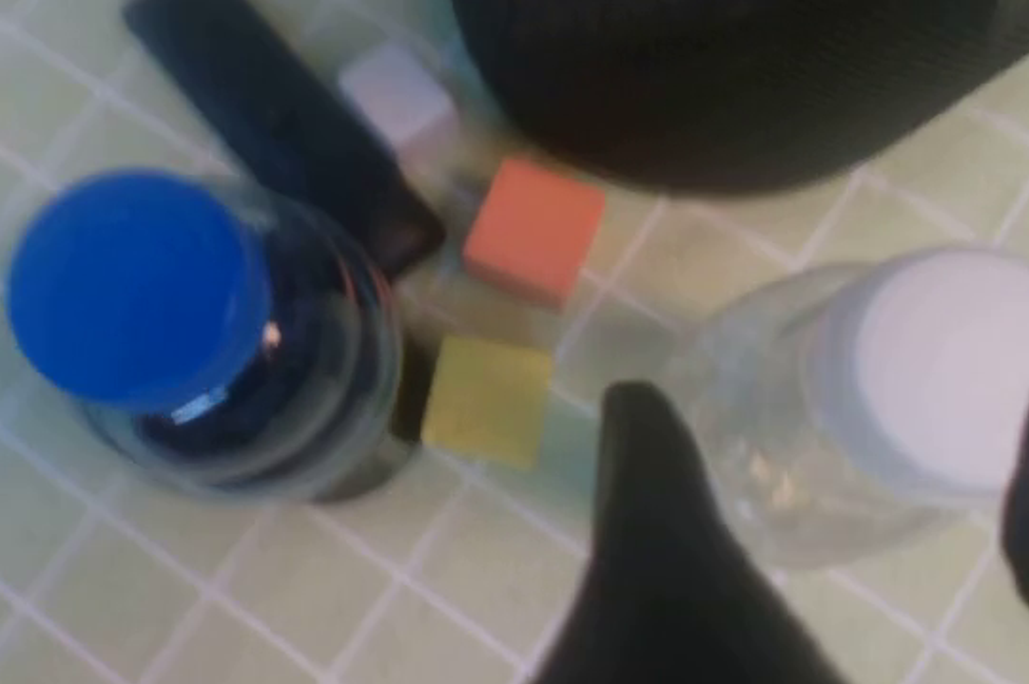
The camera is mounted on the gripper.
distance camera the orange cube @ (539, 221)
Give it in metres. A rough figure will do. 0.37m.
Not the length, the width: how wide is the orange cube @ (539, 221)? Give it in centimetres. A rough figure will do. 4cm.
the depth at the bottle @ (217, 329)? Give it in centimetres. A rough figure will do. 19cm.
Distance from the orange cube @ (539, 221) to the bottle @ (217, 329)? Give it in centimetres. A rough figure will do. 19cm.
